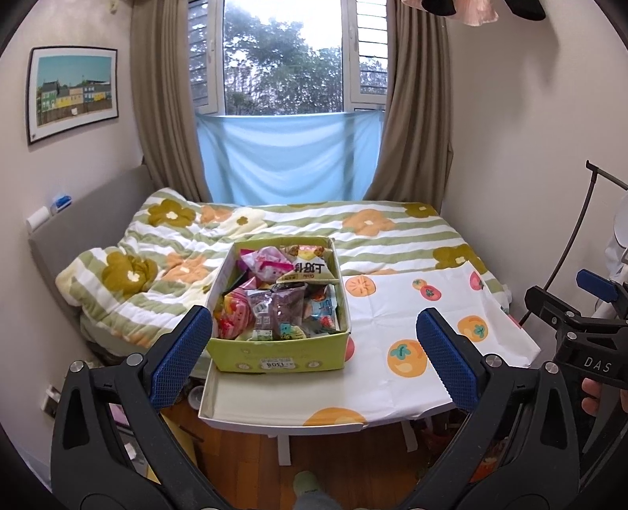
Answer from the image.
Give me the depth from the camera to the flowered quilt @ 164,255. 106.5 cm
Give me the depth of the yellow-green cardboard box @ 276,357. 39.6 cm
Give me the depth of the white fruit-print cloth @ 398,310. 58.2 cm
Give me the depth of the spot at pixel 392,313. 57.5 cm
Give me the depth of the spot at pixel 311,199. 176.3 cm
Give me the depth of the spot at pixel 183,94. 107.5 cm
